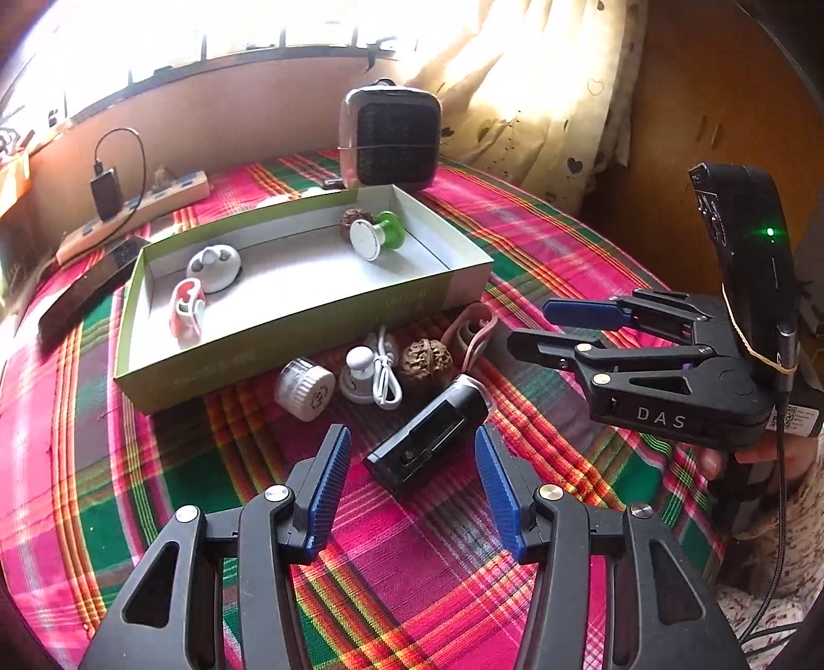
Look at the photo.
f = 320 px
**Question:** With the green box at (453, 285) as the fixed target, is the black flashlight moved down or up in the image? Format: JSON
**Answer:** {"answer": "up"}

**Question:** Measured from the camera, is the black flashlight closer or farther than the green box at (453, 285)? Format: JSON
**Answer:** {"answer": "closer"}

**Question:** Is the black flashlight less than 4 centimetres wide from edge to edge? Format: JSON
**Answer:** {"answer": true}

